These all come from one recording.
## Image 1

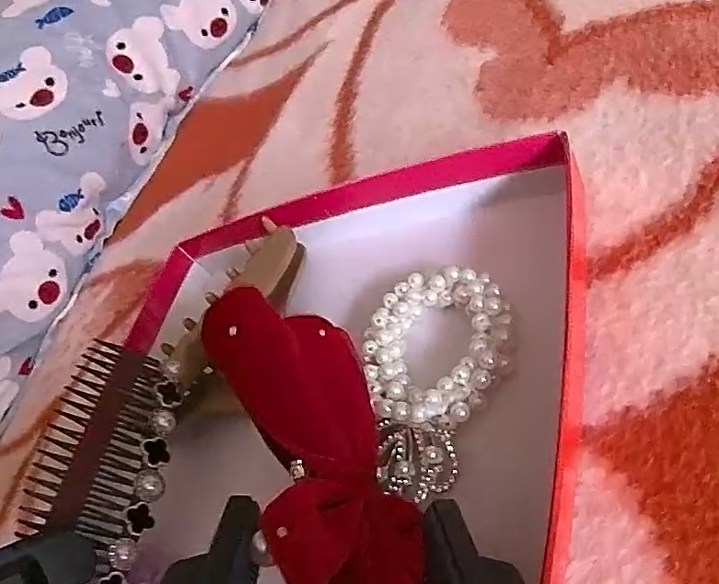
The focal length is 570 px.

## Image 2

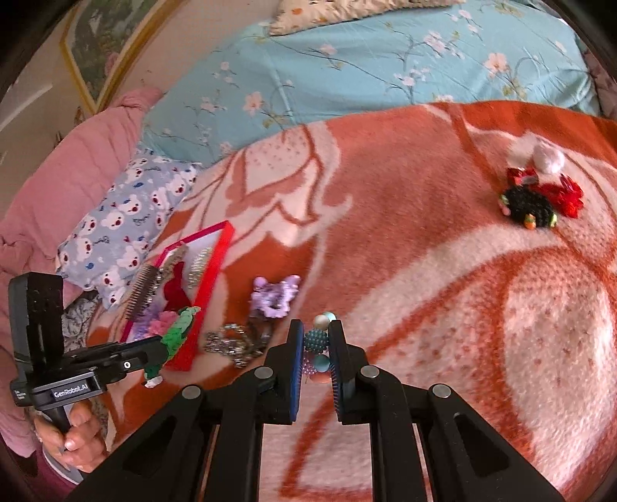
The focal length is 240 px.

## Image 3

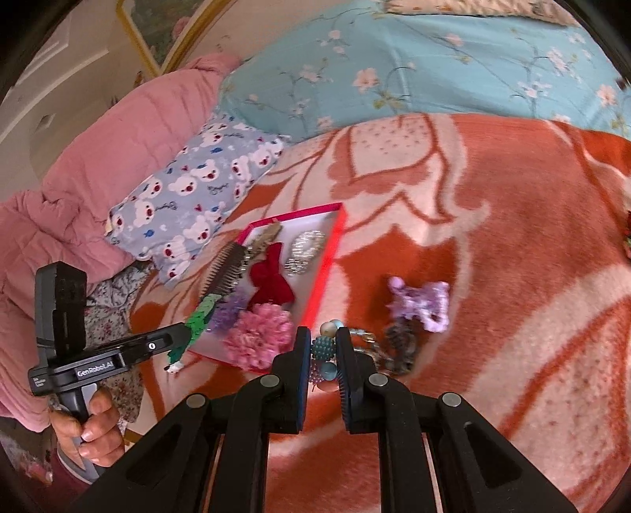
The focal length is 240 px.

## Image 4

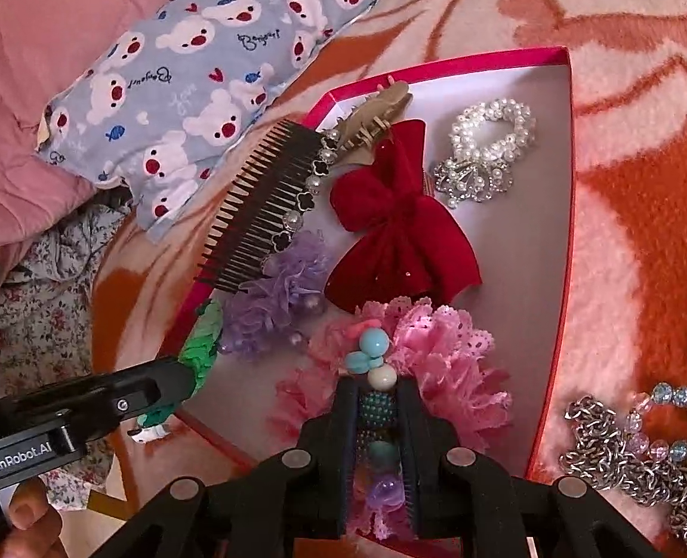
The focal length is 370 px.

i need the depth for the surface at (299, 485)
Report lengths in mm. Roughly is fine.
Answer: 72 mm
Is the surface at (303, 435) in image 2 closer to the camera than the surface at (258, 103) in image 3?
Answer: yes
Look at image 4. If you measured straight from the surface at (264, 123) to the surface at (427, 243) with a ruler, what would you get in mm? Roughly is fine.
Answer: 357 mm
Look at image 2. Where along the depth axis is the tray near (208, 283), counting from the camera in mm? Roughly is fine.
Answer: 343 mm
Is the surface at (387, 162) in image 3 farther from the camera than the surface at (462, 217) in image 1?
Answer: yes
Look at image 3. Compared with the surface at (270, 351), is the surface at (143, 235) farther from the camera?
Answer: yes
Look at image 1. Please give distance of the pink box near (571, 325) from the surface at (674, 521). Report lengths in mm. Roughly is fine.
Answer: 59 mm
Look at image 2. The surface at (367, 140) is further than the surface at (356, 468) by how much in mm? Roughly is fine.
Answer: 296 mm
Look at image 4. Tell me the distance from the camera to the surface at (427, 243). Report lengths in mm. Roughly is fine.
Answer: 153 mm
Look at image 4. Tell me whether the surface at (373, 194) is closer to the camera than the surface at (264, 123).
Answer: yes
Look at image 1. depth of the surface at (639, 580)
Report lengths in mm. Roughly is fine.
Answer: 117 mm
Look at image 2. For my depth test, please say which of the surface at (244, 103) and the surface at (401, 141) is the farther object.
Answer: the surface at (244, 103)
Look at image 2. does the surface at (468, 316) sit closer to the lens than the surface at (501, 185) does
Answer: yes
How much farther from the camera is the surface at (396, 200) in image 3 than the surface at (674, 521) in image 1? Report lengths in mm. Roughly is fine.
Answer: 252 mm
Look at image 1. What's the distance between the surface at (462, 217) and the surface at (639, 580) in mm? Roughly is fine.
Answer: 146 mm
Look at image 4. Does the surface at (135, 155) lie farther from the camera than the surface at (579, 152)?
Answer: yes
